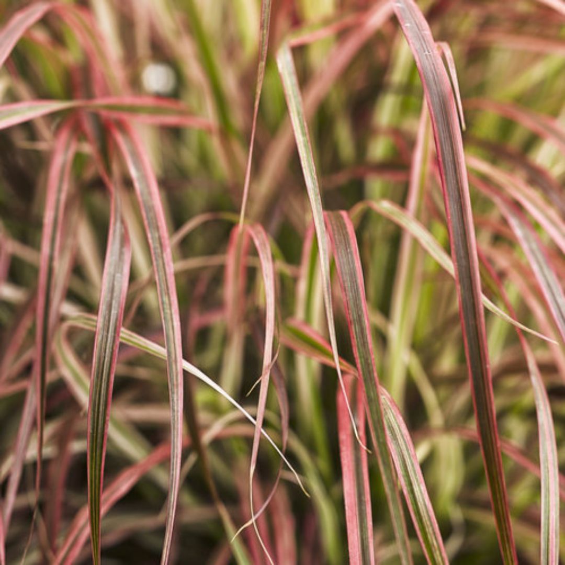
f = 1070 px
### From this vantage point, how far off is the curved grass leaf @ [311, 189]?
549 mm

